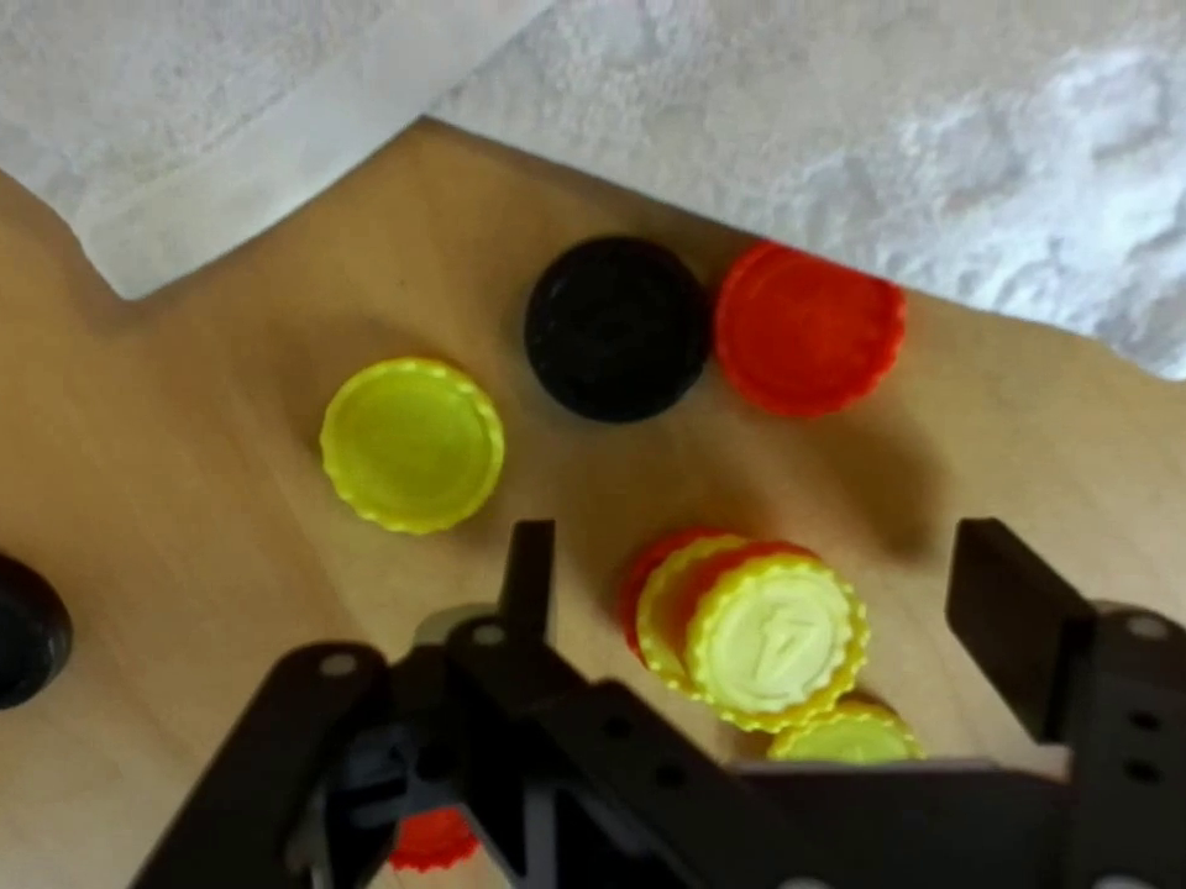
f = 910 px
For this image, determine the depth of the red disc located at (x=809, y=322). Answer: ~151 mm
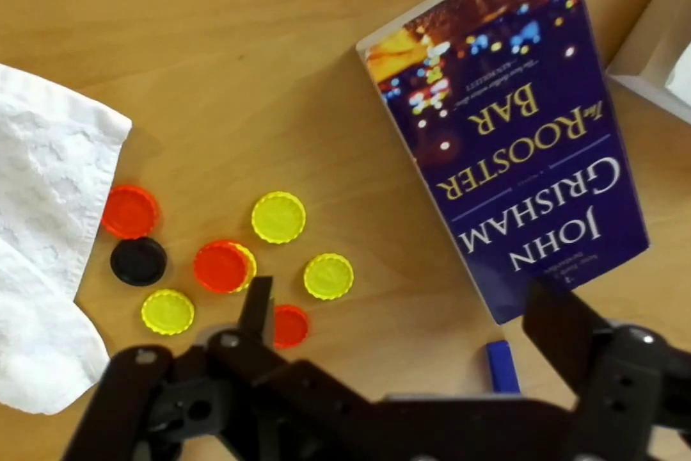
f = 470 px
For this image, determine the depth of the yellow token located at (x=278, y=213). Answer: ~277 mm
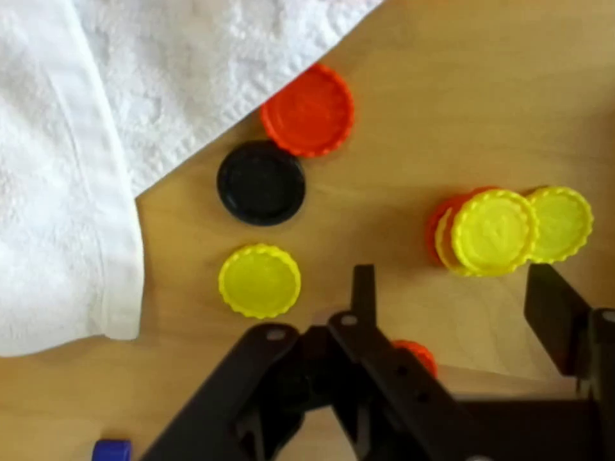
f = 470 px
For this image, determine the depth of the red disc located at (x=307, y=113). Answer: ~161 mm
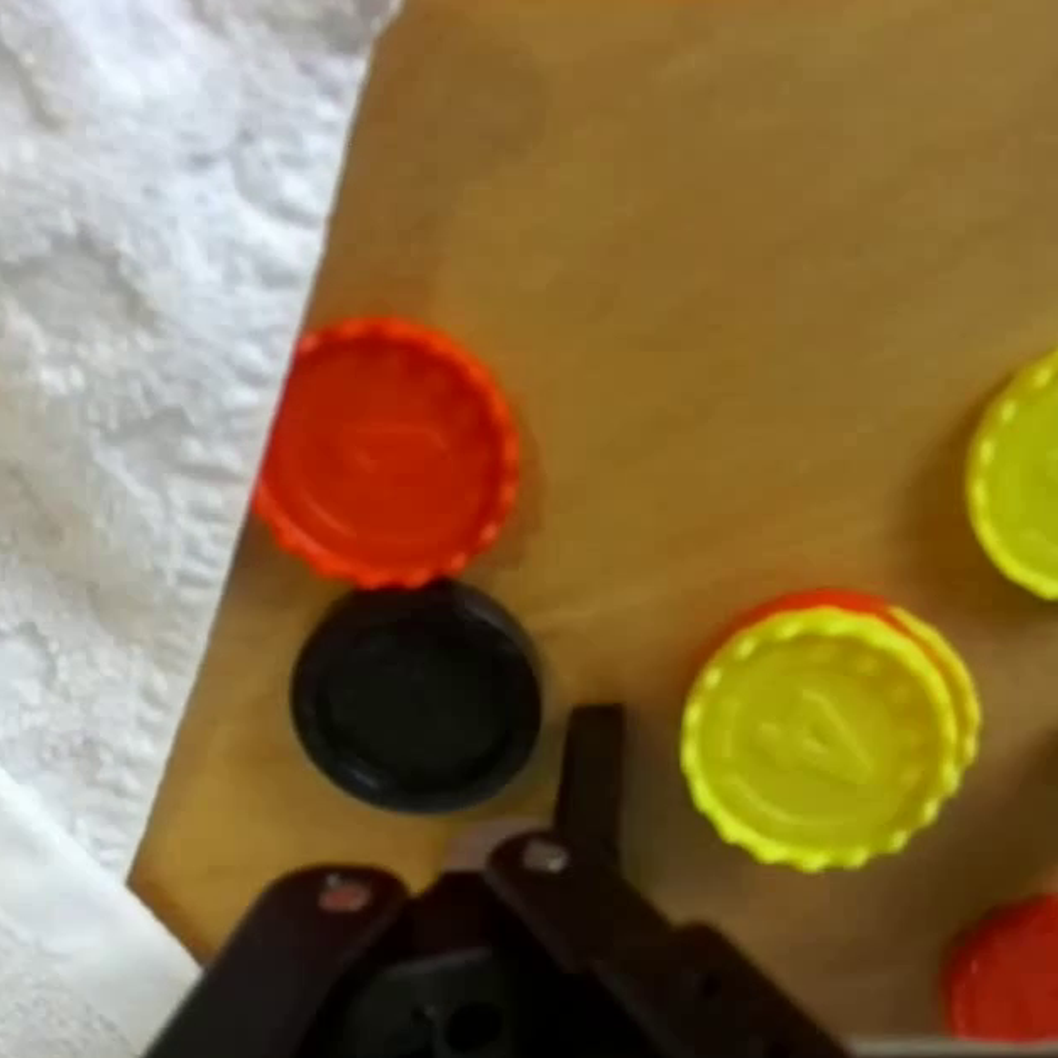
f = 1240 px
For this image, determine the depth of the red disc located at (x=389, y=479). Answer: ~144 mm
